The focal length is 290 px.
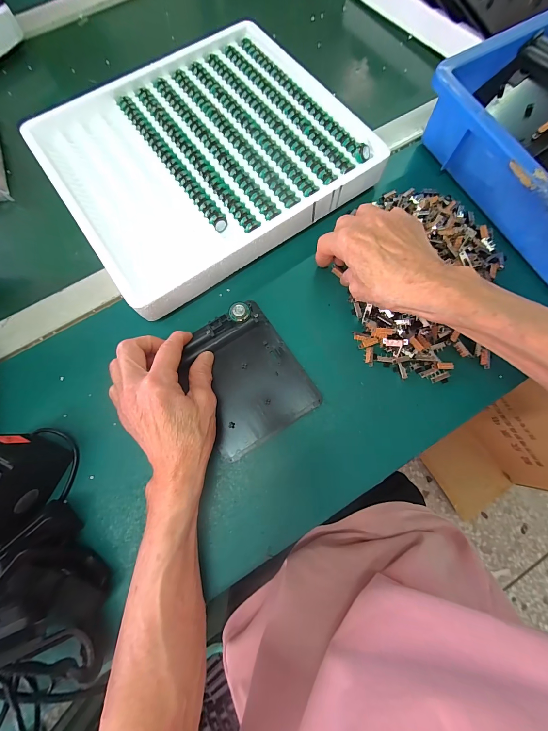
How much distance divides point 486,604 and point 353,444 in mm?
229

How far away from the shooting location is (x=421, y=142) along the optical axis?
0.35 metres

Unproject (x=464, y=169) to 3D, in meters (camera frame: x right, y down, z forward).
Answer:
(0.215, -0.222, 0.323)

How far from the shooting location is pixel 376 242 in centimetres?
22.2

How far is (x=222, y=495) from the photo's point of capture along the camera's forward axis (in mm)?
264

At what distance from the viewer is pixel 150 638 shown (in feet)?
0.66

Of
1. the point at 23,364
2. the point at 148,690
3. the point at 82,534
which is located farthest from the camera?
the point at 23,364

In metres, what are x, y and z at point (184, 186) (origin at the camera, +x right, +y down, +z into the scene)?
(-0.097, -0.195, 0.311)

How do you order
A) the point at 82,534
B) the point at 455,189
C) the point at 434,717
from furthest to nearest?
1. the point at 455,189
2. the point at 82,534
3. the point at 434,717

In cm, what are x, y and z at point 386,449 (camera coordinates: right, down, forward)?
(10.8, 8.0, 27.3)

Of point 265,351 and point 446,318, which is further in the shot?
point 265,351

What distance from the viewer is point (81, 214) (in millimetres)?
297

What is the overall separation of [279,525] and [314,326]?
0.20 meters

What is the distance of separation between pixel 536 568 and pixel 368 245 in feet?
4.29

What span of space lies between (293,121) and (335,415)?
34.1 centimetres

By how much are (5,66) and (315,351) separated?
59.4cm

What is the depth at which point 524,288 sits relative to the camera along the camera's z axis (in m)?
0.33

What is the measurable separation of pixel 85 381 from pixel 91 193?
0.712 feet

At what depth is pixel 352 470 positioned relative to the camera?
27.1 cm

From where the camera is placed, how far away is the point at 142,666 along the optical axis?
0.643ft

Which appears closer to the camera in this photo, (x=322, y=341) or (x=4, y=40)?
(x=322, y=341)

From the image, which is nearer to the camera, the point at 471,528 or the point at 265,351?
the point at 265,351

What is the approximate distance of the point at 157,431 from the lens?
226mm
